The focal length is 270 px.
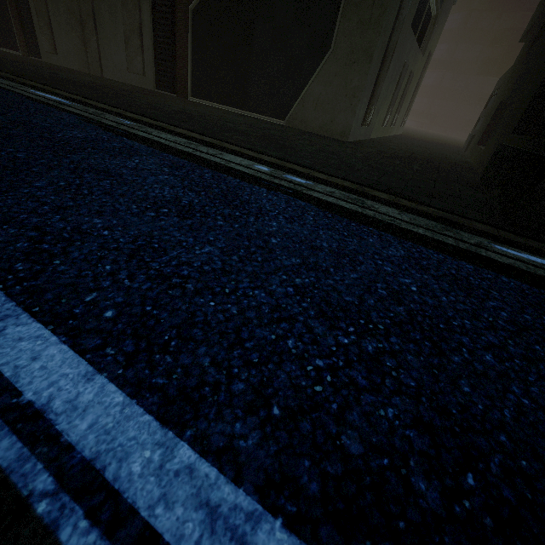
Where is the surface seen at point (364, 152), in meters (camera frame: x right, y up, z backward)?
(2.30, 3.03, -6.86)

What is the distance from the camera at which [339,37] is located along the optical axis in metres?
7.16

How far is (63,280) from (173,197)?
51.8 inches

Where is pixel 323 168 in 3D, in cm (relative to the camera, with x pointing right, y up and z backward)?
(81, 167, -436)

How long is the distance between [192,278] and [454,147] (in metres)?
18.5

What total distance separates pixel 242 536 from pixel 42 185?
2.65 metres

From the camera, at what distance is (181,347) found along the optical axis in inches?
44.6

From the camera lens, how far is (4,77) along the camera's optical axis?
6.80 metres

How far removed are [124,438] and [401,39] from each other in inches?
466

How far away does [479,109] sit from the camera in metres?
35.3

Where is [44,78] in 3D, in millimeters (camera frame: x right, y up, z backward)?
(-6296, 5354, -7531)

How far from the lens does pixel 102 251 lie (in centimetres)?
158

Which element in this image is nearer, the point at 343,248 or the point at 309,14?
the point at 343,248

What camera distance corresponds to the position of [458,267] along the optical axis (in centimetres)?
227

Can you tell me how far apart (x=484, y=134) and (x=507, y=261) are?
37.4 feet

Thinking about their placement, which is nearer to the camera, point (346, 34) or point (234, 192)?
point (234, 192)

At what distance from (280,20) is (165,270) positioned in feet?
31.0

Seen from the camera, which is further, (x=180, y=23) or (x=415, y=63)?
(x=415, y=63)

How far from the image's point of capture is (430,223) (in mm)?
3135

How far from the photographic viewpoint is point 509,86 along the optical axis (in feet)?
31.3

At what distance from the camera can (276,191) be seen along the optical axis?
3102 millimetres

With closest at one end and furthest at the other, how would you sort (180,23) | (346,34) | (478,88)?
(346,34), (180,23), (478,88)

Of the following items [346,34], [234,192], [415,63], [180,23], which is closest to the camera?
[234,192]
